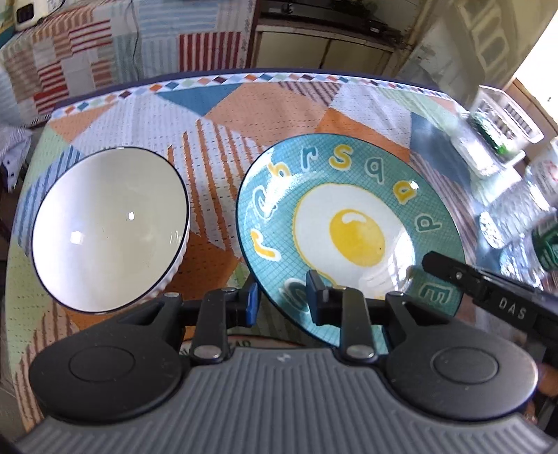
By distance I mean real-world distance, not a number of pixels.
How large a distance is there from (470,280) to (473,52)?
2.113 m

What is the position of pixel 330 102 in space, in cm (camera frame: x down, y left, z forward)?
(-16.0, -6.8, 34.0)

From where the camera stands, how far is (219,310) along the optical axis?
0.267ft

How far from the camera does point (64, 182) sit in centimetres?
14.0

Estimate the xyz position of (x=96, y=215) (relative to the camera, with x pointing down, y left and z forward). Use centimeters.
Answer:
(0.0, 14.0, 16.1)

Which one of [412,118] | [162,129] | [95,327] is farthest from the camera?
[412,118]

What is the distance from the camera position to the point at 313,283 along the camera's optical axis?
125 mm

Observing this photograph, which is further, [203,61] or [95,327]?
[203,61]

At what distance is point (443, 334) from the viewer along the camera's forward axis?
0.061 metres

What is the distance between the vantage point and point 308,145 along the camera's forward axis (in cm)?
22.7

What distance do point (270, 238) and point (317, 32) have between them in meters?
1.127

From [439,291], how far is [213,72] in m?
0.389

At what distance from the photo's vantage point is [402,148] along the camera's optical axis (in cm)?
31.9

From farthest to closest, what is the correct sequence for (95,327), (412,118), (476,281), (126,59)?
1. (126,59)
2. (412,118)
3. (476,281)
4. (95,327)

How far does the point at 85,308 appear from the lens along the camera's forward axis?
10.7cm

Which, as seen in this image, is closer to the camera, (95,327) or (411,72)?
(95,327)

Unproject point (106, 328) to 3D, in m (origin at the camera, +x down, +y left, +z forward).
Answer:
(0.035, 0.054, 0.062)

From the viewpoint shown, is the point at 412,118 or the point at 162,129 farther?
the point at 412,118

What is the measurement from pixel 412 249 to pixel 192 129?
0.253 m

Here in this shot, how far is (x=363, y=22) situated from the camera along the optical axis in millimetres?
971

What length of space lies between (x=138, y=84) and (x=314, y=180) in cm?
28.9

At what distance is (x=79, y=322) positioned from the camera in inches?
5.66

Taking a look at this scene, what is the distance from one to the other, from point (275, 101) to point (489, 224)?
32.6 centimetres
